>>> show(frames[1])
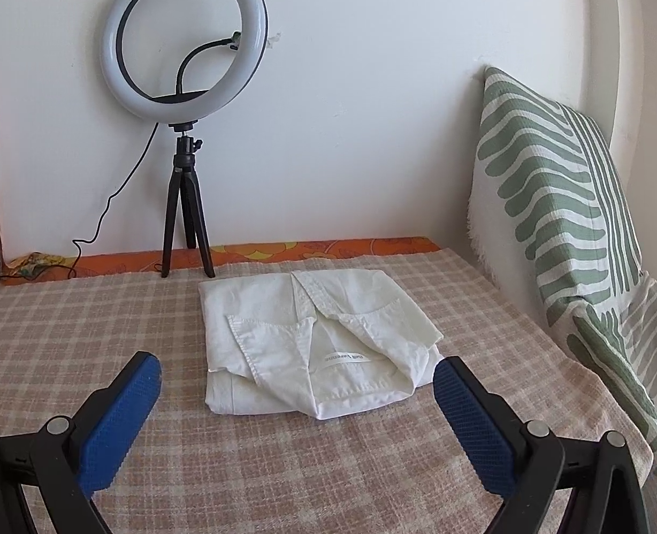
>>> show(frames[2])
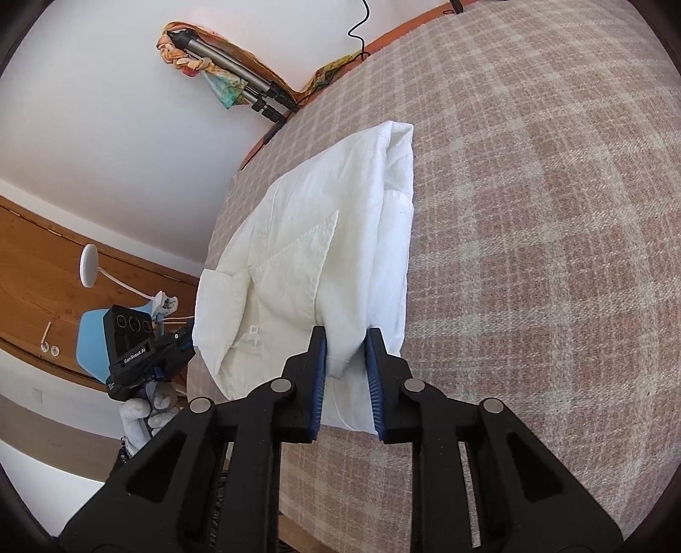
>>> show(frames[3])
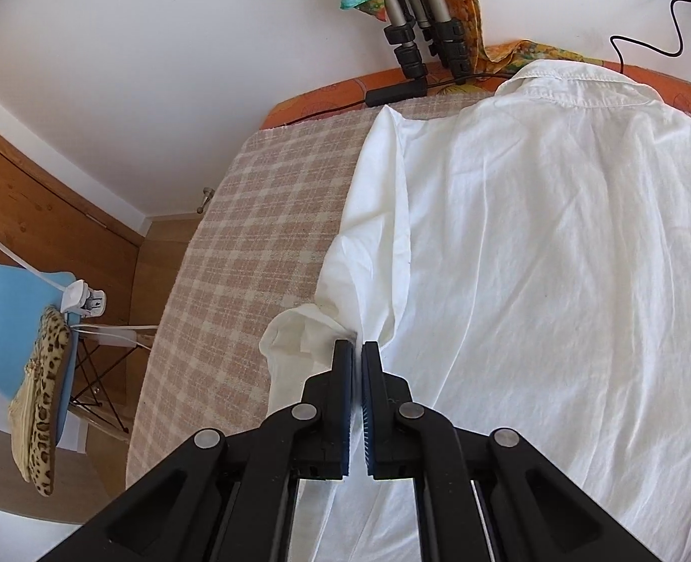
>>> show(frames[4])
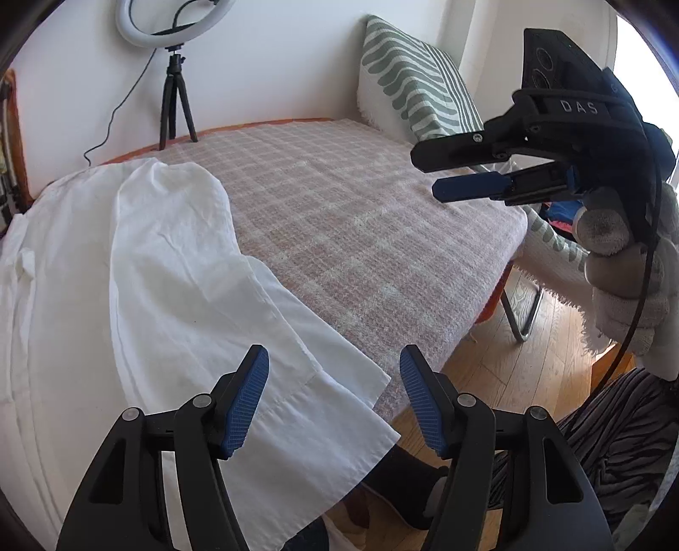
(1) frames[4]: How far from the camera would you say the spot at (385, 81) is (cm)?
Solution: 59.9 cm.
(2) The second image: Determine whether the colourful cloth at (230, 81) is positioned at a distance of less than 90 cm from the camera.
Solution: Yes.
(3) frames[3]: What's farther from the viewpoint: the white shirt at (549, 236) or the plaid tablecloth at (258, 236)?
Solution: The plaid tablecloth.
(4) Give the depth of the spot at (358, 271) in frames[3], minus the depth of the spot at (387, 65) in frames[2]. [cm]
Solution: -12.0 cm.
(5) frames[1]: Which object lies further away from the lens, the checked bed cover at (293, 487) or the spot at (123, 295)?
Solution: The spot at (123, 295).
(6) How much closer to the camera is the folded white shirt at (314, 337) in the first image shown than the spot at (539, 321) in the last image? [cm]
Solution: 41.8 cm.
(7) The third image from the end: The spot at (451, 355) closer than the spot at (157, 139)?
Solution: Yes.
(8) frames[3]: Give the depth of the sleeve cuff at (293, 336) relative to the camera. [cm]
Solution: 13.8 cm.
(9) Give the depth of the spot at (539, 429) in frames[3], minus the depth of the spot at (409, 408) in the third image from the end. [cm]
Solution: 5.1 cm.
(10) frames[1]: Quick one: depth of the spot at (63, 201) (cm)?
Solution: 41.5 cm.
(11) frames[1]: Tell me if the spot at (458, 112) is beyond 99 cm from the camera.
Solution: No.
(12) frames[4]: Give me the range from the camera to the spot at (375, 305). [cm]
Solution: 20.1 cm.
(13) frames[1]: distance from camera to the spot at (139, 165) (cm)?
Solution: 44.5 cm.
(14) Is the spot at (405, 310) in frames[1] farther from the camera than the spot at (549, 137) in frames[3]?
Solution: Yes.
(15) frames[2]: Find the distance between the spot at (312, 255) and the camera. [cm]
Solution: 13.6 cm.
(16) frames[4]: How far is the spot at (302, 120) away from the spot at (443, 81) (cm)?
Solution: 56.9 cm.
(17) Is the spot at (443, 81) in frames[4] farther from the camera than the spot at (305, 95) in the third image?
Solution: Yes.
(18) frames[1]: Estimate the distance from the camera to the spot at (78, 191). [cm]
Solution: 42.0 cm.
